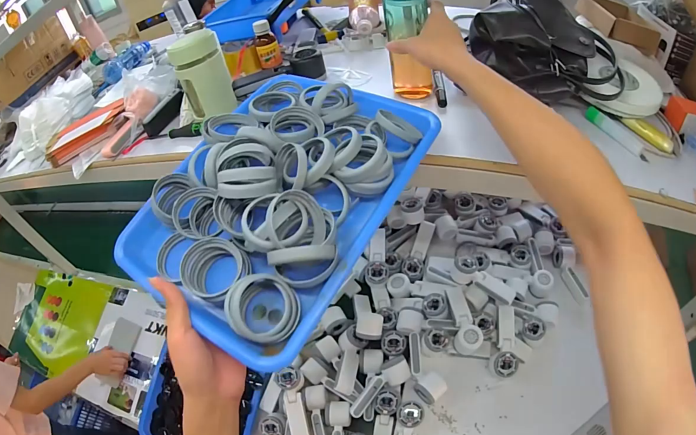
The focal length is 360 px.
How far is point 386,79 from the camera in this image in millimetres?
607

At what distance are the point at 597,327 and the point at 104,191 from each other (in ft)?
6.041

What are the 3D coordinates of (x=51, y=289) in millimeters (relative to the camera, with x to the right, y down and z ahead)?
(-1232, 238, 1110)

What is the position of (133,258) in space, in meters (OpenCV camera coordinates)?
(-0.235, 0.037, 0.345)

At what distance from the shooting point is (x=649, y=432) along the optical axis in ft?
0.448

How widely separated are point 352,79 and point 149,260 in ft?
1.453

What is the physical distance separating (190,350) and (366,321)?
1.912 feet

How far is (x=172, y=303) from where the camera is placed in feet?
0.928

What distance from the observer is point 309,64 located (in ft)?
1.957

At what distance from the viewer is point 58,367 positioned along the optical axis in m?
0.934

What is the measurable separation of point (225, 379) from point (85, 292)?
45.65 inches

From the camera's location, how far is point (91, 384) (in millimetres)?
845

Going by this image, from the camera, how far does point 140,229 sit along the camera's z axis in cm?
35.9

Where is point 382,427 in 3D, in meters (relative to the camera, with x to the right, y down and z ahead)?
(0.077, 0.451, 0.686)

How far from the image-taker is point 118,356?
0.827m

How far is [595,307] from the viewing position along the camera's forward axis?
23.3 cm
